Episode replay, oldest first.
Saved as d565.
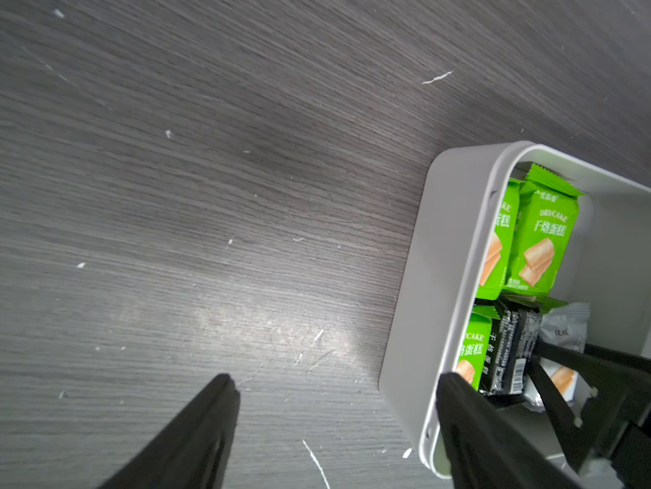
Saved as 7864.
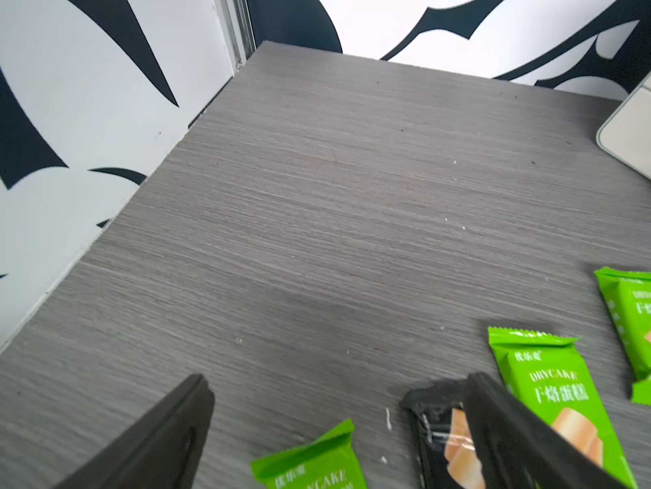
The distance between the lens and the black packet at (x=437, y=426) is 141 millimeters.
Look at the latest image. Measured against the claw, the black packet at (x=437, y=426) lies right.
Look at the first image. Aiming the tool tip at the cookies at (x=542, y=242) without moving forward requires 146 millimeters to the right and 2 millimeters up.
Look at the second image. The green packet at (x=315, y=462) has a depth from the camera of 142 millimeters.
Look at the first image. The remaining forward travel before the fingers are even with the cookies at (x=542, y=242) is 101 millimeters.
